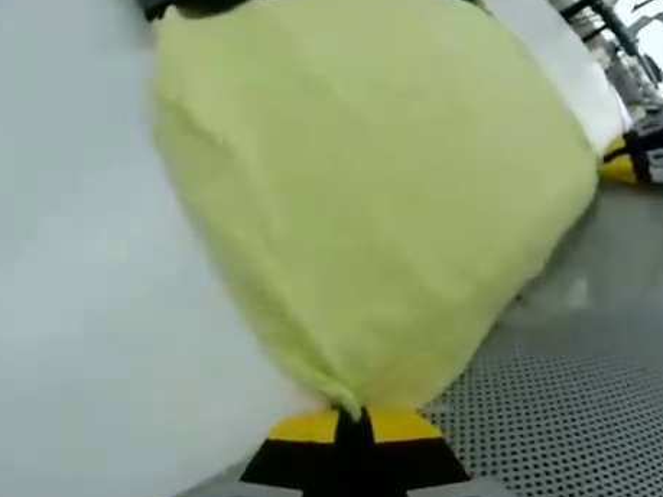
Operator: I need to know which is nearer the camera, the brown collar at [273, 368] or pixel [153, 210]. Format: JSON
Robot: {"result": null}
Operator: What's the camera depth reading for pixel [98, 356] (inches)? Format: JSON
Robot: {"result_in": 3.4}
